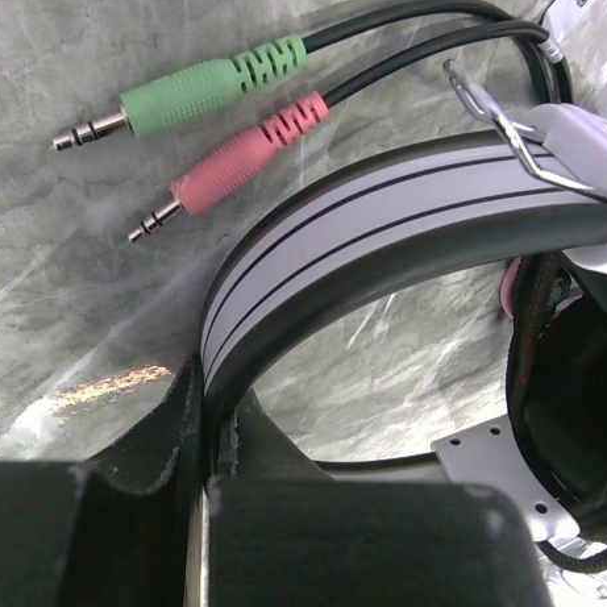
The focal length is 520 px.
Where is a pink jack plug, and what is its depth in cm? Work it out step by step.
Position in the image: (240, 159)
Endpoints: (129, 240), (322, 99)
Apparent span = √((322 - 129)² + (240 - 99)²) = 239 px
True span ≈ 5.0 cm
Distance = focal length · true span / apparent span = 520 · 5.0 / 239 = 10.9 cm
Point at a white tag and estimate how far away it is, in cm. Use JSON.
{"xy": [568, 19], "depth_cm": 11.9}
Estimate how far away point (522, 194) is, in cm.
8.9
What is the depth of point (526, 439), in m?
0.183
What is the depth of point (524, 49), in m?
0.119
